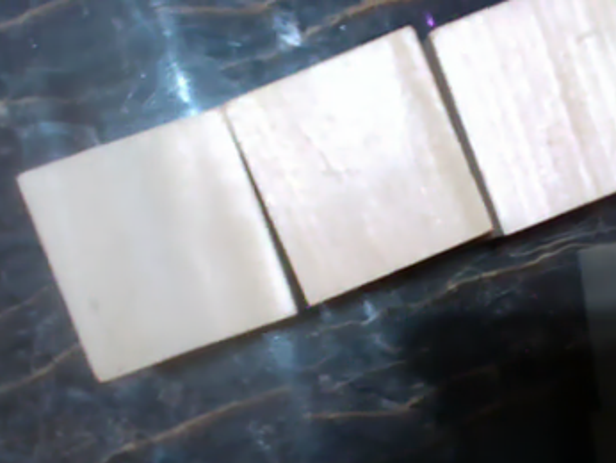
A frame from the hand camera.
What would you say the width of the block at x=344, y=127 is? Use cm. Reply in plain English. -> A gripper closing on the block at x=344, y=127 needs an opening of about 5.6 cm.
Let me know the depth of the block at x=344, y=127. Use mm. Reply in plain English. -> In camera coordinates, the block at x=344, y=127 has a depth of 223 mm.
